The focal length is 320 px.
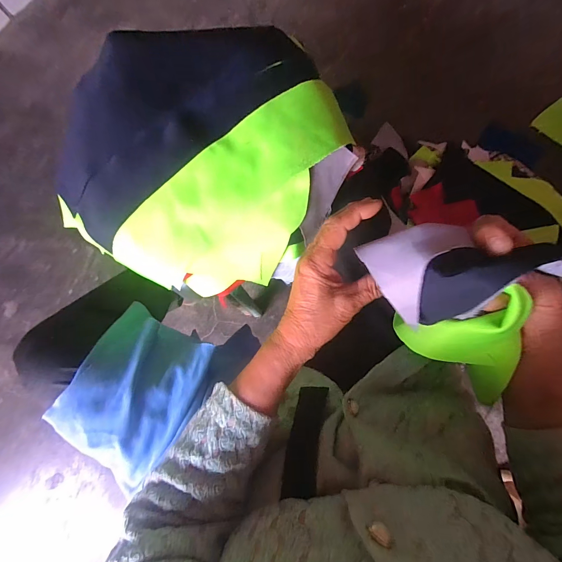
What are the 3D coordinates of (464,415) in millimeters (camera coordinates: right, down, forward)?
(200, 147, 346)

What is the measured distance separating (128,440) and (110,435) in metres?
0.021

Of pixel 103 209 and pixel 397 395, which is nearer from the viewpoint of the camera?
pixel 397 395

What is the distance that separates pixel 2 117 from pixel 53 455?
844mm

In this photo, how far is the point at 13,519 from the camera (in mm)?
776

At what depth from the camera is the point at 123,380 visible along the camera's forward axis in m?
0.383

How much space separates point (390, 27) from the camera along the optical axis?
2.827 feet

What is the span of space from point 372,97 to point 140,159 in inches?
27.28

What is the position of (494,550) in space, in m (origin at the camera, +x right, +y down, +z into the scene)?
(0.132, 0.167, 0.196)

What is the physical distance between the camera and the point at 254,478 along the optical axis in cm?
31.1

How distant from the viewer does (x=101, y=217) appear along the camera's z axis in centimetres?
38.5

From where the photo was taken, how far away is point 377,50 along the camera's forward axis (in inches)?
33.49

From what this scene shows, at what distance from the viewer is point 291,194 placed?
363 mm

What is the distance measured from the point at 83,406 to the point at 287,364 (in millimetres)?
256

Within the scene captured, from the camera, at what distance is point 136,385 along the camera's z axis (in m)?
0.381

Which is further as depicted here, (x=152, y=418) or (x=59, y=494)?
(x=59, y=494)

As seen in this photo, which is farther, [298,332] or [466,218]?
[466,218]

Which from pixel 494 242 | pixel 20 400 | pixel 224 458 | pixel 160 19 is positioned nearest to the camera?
pixel 494 242

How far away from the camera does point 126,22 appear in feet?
2.827

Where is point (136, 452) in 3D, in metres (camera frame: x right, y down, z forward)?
(-0.168, 0.200, 0.367)

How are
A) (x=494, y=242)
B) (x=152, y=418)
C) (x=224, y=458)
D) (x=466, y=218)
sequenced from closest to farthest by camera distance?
(x=494, y=242) → (x=224, y=458) → (x=152, y=418) → (x=466, y=218)

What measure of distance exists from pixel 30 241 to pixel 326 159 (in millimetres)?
819

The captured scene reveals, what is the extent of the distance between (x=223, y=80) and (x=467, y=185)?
2.088 ft
